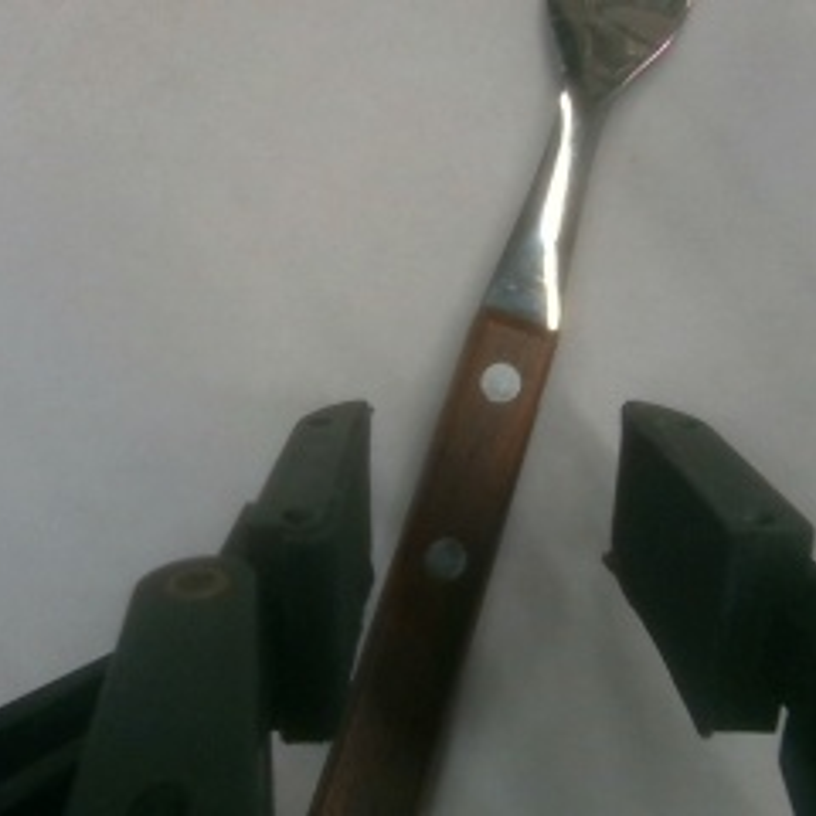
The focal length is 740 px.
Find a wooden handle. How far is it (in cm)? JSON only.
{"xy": [382, 759], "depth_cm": 10.1}
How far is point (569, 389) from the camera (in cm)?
11.7
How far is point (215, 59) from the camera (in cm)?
12.1
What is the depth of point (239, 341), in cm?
11.9
